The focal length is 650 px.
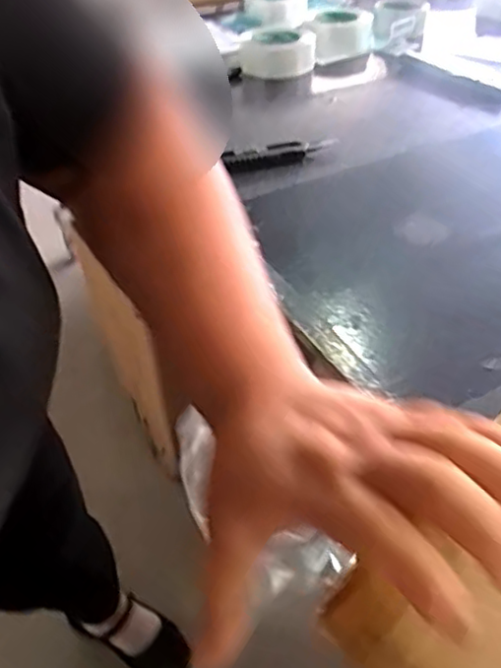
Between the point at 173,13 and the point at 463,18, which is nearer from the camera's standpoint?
the point at 173,13

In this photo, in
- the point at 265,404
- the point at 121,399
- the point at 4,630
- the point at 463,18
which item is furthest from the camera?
the point at 121,399

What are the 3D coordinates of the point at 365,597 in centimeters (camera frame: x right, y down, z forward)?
(4.6, 10.5, 26.5)

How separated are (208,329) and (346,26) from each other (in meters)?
1.038

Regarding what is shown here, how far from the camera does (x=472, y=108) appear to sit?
3.051 feet

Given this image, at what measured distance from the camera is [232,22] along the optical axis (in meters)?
1.311

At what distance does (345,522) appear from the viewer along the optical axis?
0.250 metres

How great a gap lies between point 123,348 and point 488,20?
1081 millimetres

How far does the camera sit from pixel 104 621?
1186mm

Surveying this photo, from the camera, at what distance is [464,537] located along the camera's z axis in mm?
237

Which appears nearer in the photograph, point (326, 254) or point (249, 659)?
point (326, 254)

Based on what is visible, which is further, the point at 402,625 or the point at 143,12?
the point at 143,12

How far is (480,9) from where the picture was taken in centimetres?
140.4

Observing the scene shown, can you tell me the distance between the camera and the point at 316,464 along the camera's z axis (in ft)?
0.901

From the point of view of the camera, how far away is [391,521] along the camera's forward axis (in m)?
0.243

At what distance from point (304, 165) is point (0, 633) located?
96.9cm

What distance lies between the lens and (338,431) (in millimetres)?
289

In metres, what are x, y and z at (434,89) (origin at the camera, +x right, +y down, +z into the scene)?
(0.295, -0.392, 1.013)

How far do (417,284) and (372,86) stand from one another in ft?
1.748

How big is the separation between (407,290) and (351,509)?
0.393 meters

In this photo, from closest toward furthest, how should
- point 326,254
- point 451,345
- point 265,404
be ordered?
point 265,404 → point 451,345 → point 326,254

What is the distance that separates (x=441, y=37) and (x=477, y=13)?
99 millimetres

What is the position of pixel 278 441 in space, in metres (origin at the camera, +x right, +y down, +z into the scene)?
(0.012, 0.048, 0.291)
